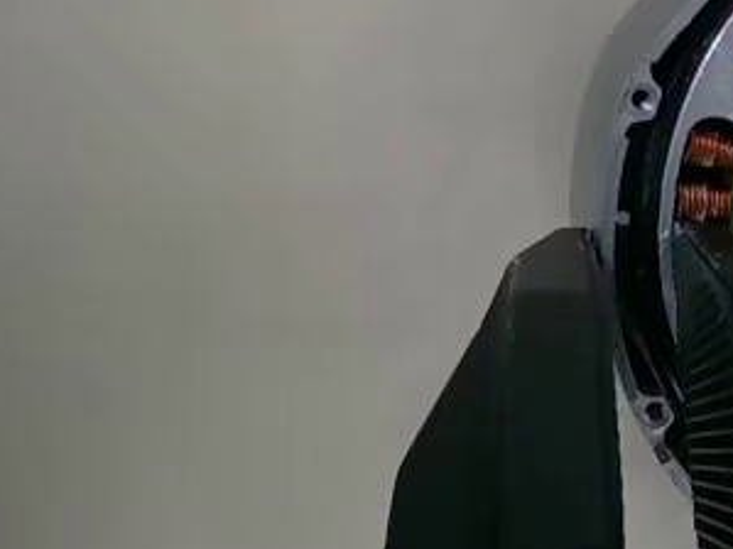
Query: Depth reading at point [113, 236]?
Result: 0.133 meters
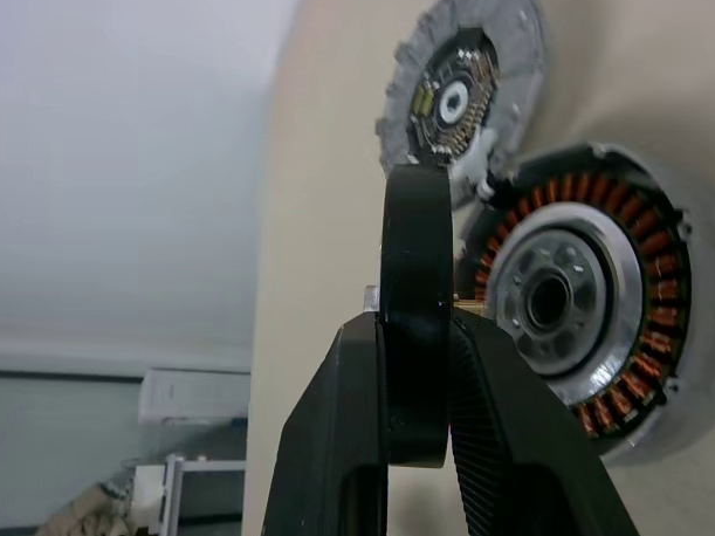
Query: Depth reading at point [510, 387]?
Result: 0.068 meters
